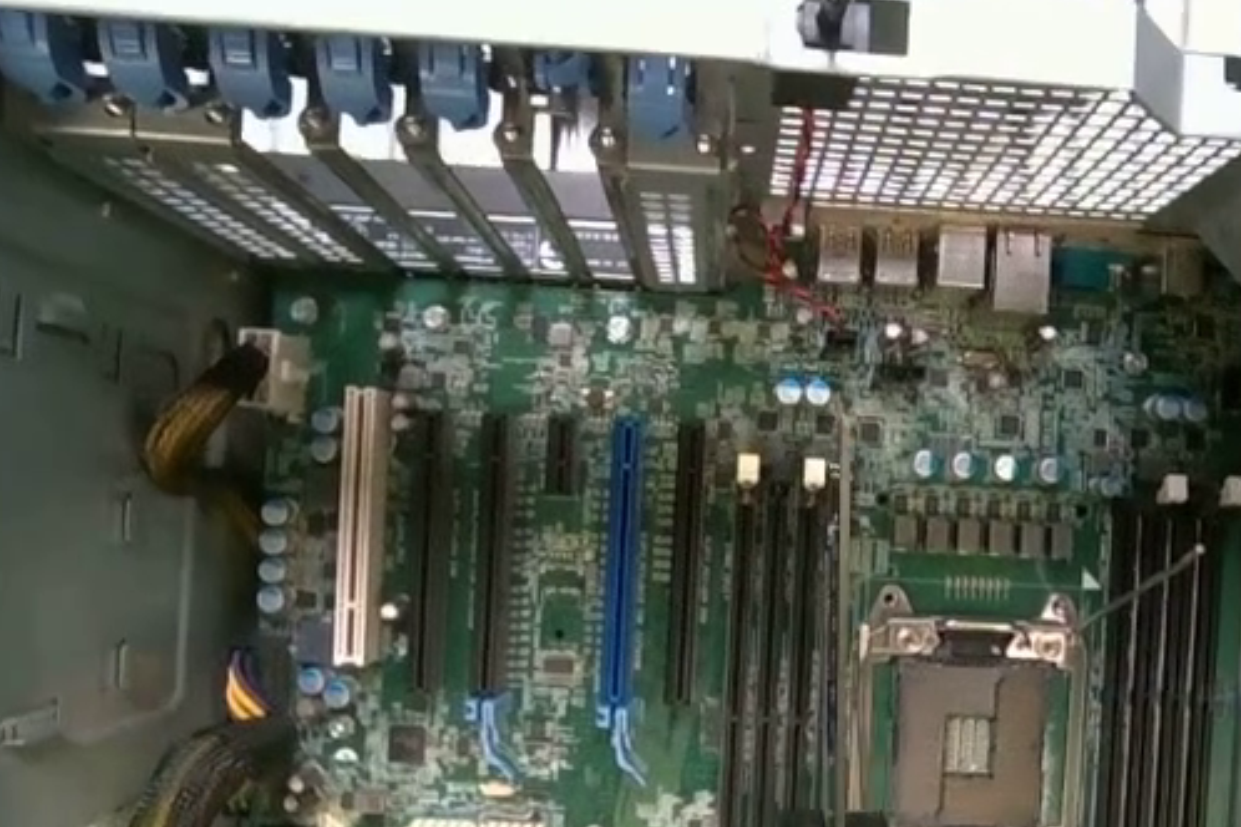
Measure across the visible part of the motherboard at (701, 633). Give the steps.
Physical size ≈ 26.2 cm
Edge pixels: (288, 656), (1099, 611)
Apparent size = √((1099 - 288)² + (656 - 611)²) = 812 px
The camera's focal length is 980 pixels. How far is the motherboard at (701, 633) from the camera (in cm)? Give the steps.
Depth = focal length · physical size / apparent size = 980 · 26.2 / 812 = 31.6 cm
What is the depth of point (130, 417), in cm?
25.4
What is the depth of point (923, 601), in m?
0.322
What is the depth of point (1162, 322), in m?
0.325
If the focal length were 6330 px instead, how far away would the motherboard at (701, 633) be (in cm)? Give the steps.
Depth = focal length · physical size / apparent size = 6330 · 26.2 / 812 = 204.2 cm
